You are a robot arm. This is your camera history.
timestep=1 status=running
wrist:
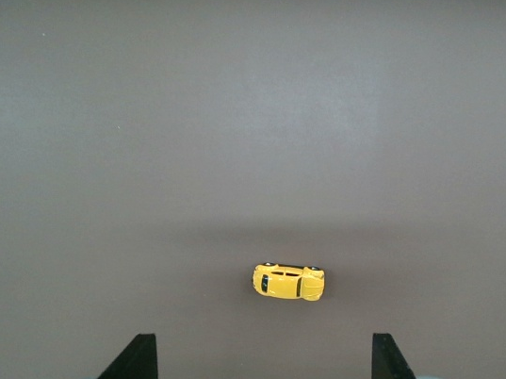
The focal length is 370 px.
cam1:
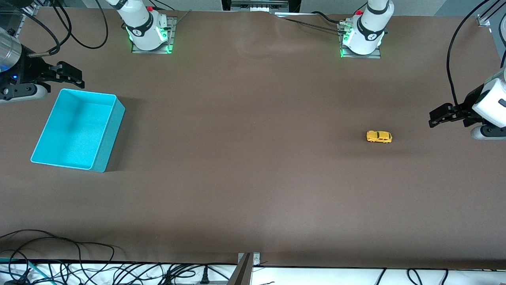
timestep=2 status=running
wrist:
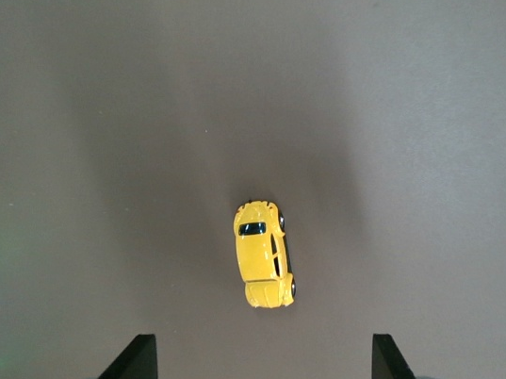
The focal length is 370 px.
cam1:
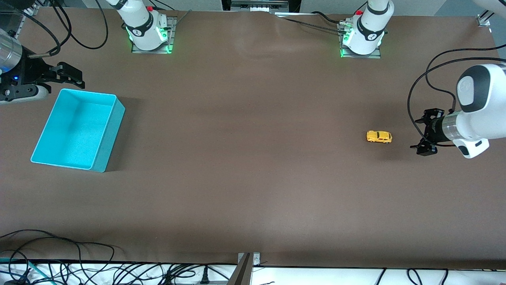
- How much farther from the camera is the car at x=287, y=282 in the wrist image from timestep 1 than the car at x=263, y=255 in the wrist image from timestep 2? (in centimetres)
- 19.3 cm
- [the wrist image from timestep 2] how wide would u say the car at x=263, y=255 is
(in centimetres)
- 4.9 cm
